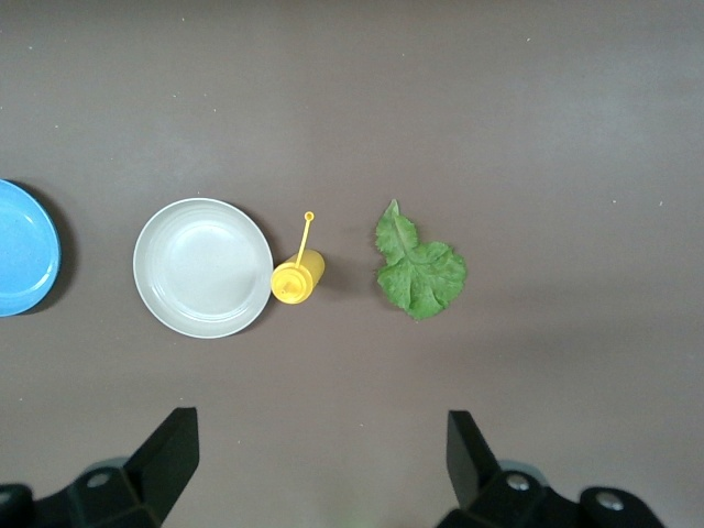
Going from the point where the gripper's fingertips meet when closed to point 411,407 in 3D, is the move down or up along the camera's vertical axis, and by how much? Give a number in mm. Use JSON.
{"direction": "down", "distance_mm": 155}

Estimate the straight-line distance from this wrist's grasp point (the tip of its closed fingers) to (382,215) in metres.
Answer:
0.459

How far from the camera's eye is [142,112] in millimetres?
586

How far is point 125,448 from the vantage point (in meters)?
0.665

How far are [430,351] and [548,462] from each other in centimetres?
25.9

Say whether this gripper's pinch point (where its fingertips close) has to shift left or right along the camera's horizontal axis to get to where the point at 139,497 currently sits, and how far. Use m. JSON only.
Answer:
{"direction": "left", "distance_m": 0.046}

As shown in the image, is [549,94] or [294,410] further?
[294,410]

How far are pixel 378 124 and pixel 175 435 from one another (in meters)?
0.520

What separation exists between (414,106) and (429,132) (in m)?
0.041

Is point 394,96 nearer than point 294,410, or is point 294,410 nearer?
point 394,96

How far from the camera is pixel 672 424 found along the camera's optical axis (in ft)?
2.095

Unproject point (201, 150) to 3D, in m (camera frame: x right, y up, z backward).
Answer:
(-0.213, 0.161, -0.592)

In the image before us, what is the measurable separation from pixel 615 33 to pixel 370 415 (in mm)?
630

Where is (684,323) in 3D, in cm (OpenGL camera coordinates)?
(48.1, -8.5, -61.5)

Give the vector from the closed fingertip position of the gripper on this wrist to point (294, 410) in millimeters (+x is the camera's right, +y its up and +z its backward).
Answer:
(-82, -162, -485)

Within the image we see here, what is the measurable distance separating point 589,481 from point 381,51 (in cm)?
71.0

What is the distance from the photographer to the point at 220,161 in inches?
23.36

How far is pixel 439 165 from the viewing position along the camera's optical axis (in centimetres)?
58.8

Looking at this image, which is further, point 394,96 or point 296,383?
point 296,383

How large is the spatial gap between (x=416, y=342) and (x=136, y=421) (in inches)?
17.72

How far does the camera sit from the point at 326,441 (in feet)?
2.151

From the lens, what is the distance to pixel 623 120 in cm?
57.3

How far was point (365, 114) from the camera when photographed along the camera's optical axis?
0.579 meters

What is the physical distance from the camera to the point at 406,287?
603mm

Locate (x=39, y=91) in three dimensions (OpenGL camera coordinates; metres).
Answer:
(-0.438, 0.241, -0.585)
